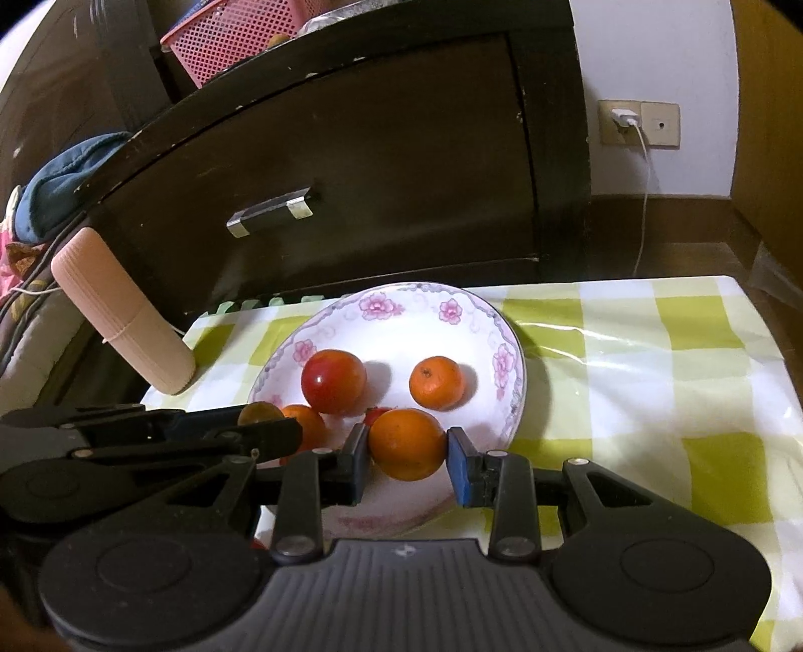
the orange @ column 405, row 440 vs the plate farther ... the plate
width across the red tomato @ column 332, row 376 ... 41 mm
